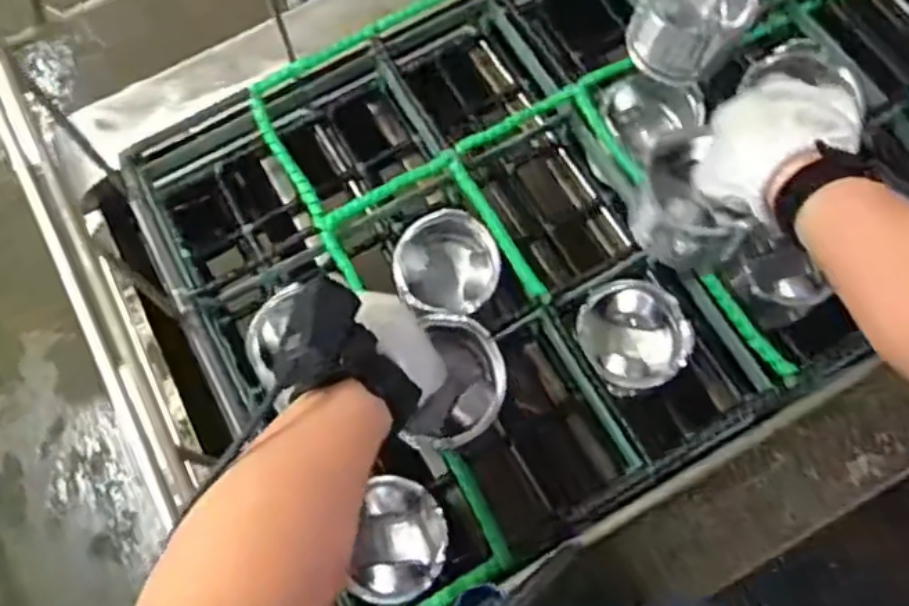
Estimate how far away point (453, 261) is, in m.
0.683
